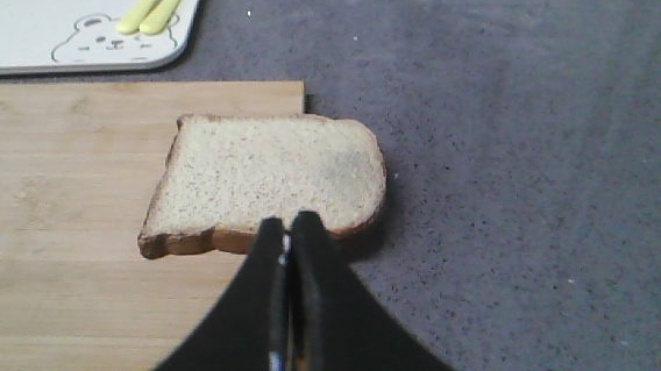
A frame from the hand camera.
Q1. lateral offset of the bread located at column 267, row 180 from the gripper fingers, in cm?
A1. To be in line with the bread located at column 267, row 180, the fingertips should slide 1.5 cm left.

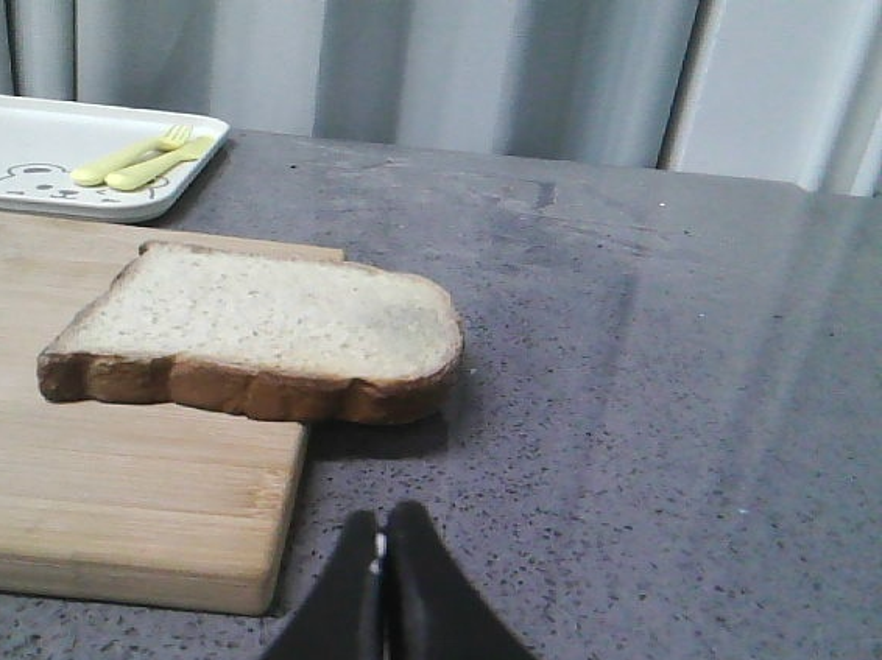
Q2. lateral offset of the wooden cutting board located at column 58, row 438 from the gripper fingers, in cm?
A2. To be in line with the wooden cutting board located at column 58, row 438, the fingertips should slide 10.2 cm left.

